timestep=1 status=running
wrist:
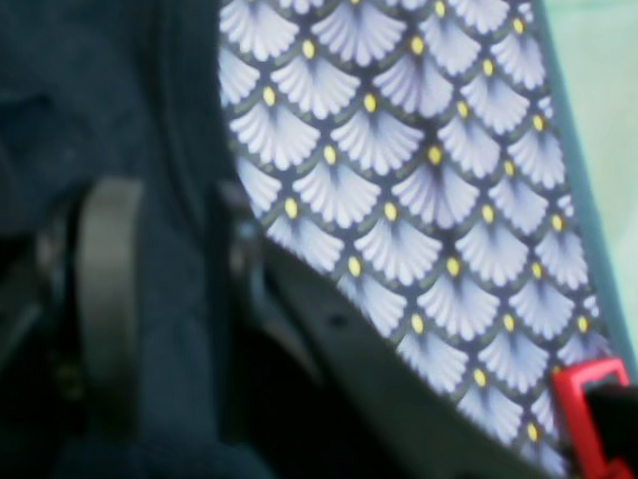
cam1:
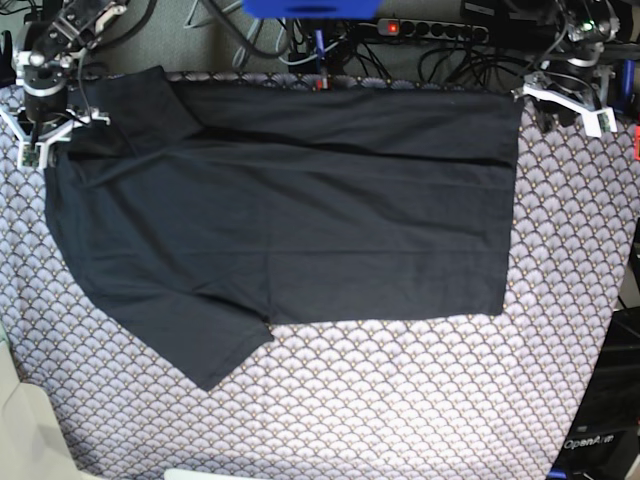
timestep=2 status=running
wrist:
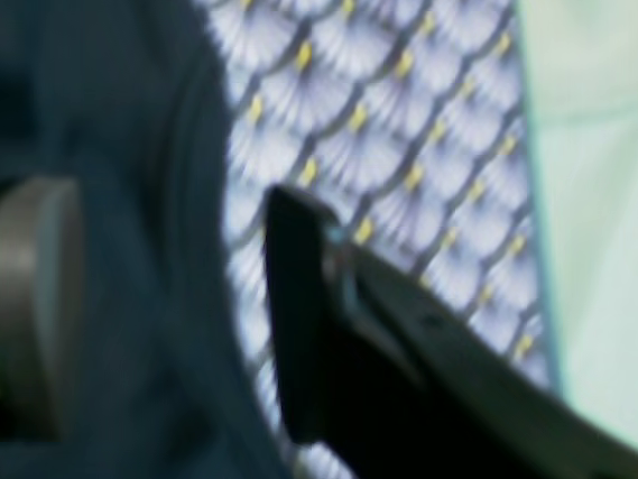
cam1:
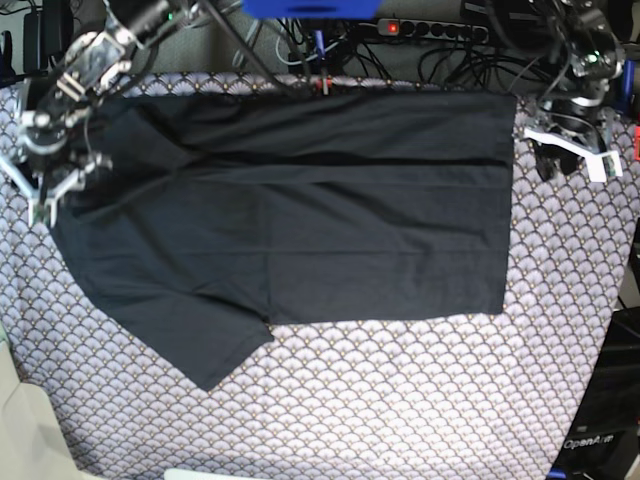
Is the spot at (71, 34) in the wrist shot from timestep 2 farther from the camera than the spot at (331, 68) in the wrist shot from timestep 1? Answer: no
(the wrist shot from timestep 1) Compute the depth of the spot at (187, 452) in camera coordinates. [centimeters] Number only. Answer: 15.5
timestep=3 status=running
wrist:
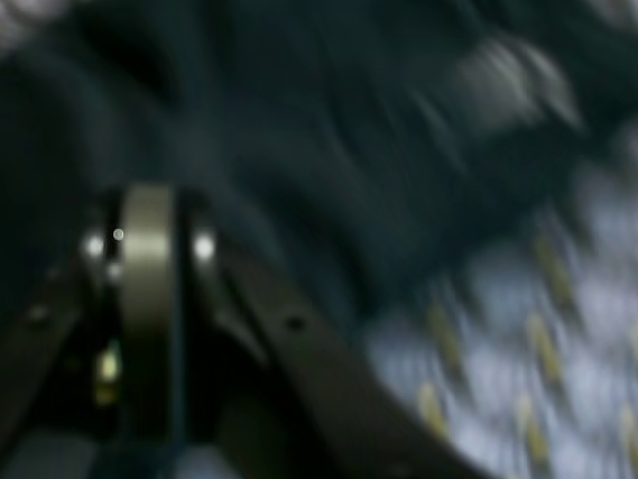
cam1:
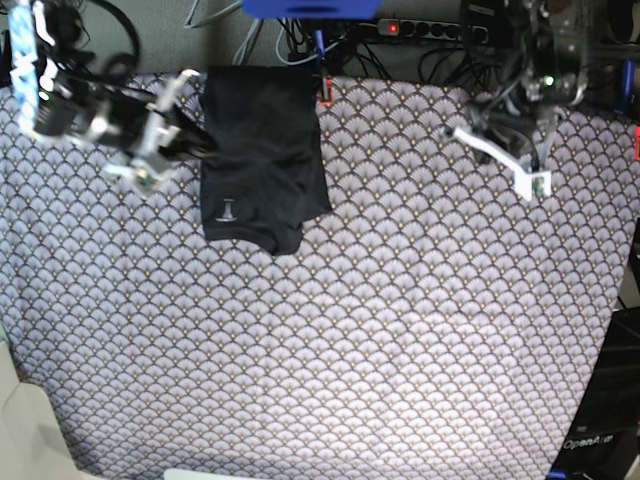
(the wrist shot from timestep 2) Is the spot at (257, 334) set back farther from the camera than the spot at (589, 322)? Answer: no
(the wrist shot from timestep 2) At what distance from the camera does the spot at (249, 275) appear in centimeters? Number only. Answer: 20.4
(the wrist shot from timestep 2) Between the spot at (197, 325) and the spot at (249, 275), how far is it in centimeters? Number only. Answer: 2.7
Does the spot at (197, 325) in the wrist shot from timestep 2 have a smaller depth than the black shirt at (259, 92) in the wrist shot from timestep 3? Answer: yes
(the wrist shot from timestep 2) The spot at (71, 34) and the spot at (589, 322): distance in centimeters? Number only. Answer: 24.8
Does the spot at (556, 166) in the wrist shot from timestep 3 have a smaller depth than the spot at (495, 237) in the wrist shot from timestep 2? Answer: yes
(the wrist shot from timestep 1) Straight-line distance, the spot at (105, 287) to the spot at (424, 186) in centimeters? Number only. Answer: 16.4
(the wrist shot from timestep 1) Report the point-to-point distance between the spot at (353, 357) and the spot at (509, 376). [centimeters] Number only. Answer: 17.6
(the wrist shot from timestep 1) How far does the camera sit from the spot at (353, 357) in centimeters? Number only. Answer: 7.8
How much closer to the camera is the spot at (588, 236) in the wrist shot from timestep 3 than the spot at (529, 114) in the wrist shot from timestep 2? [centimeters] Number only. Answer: 7.3
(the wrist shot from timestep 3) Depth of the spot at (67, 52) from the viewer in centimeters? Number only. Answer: 22.2
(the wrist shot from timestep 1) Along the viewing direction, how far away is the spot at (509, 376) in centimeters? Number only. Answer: 24.0
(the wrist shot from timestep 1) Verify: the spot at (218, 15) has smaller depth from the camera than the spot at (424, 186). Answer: yes
